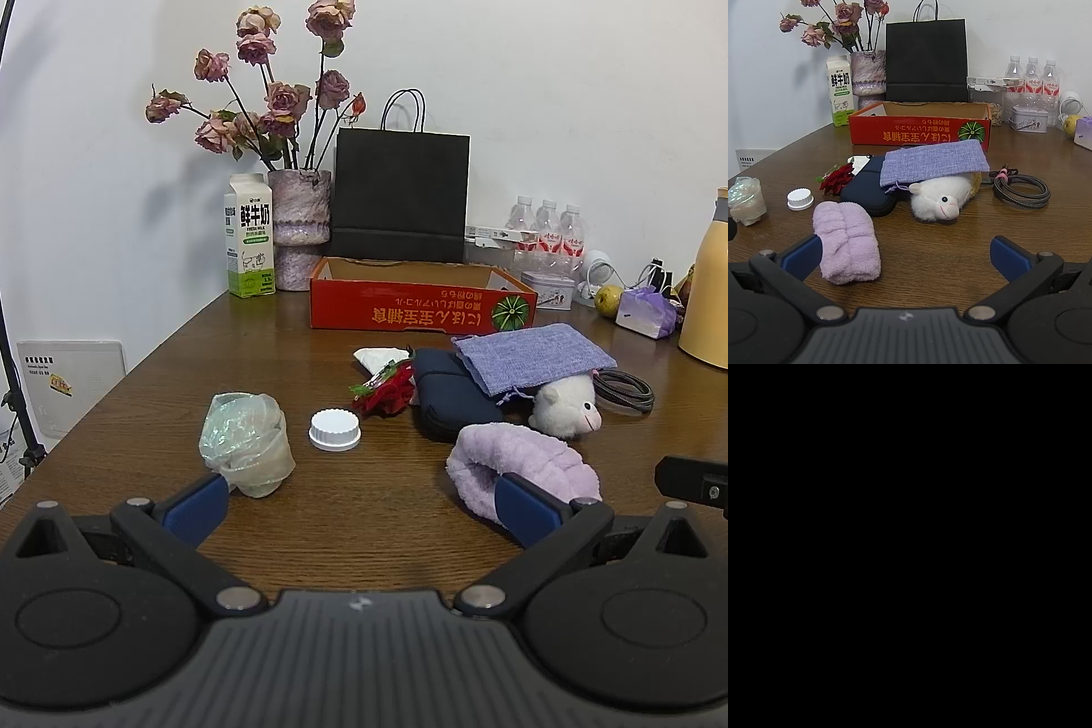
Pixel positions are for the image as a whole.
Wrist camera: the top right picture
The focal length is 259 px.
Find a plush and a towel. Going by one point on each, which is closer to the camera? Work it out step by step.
Plush: pixel (937, 198), depth ≈ 29.7 cm
Towel: pixel (847, 245), depth ≈ 21.9 cm
Depths: 21.9 < 29.7
Closer to the camera: towel
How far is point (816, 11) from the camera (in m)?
0.827
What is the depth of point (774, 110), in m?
1.064
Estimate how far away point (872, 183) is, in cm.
34.9
